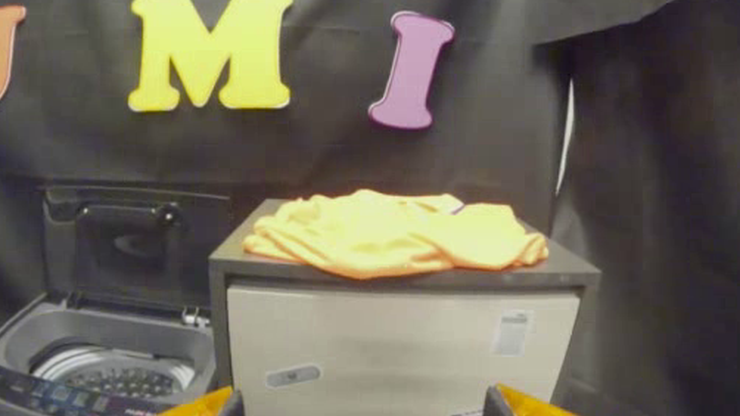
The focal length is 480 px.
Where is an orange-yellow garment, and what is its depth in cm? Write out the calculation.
Position in the image: (369, 235)
Endpoints: (251, 234), (538, 234)
Apparent size = 538 - 251 = 287 px
Physical size ≈ 29.6 cm
Depth = focal length · physical size / apparent size = 480 · 29.6 / 287 = 49.5 cm
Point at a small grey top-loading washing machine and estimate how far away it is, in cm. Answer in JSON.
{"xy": [100, 356], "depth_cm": 64.4}
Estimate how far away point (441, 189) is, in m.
1.047
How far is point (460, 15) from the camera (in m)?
0.984
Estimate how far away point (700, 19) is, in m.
0.555
